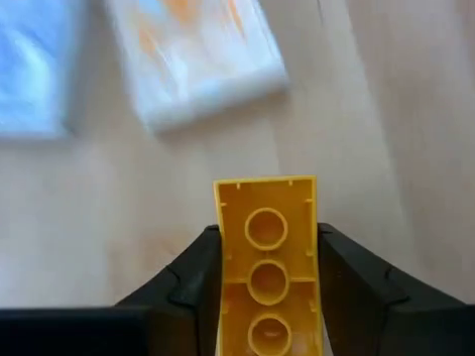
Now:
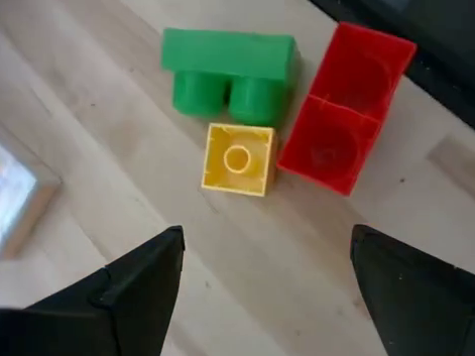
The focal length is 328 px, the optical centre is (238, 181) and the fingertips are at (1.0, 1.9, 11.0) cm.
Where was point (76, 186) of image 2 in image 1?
[302, 106]
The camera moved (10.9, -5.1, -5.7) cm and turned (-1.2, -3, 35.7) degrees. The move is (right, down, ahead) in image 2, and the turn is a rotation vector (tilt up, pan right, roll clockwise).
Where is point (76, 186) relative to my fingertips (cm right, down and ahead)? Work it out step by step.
Match in image 1: (302, 106)
Lens distortion: small
Corrected for the turn = (302, 106) rotated by (1.2, 3, -35.7) degrees = (260, 70)
Parallax in x = 260 - 76 = 184 px
Pixels from centre = 260 - 238 = 22 px
Depth = (focal length · move right - pixels from centre · move ahead) / parallax = (328 · 10.9 - 22 · (-5.7)) / 184 = (3575.2 - (-125.4)) / 184 = 3700.6 / 184 = 20.1 cm
Right of the camera = (x - centre x) · depth / focal length = (76 - 238) · 20.1 / 328 = -9.9 cm
Down from the camera = (y - centre y) · depth / focal length = (186 - 181) · 20.1 / 328 = 0.3 cm
From the fingertips = (right, down, depth) - fingertips = (-9.9, 0.3, 20.1) - (1.0, 1.9, 11.0) = (-10.9, -1.6, 9.1) cm
Would the fingertips close on that exact spot? no
